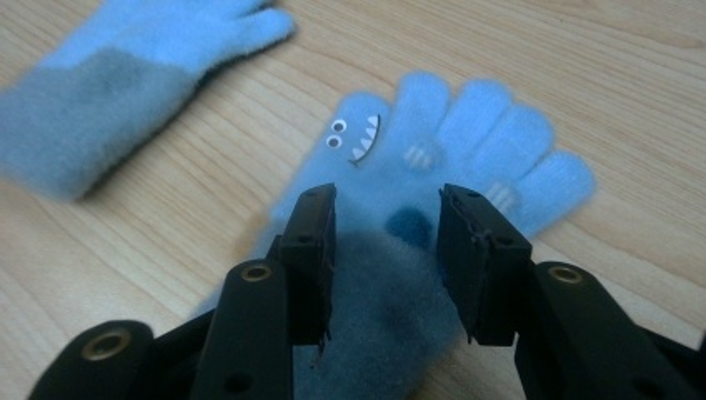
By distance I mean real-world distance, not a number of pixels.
How far are point <140, 160> and point <340, 164> from each other? Answer: ~77 millimetres
Looking at this photo, what's the depth of point <340, 164>? Answer: Estimated at 118 millimetres.
Say the depth of point <260, 292>. Answer: Estimated at 62 millimetres.
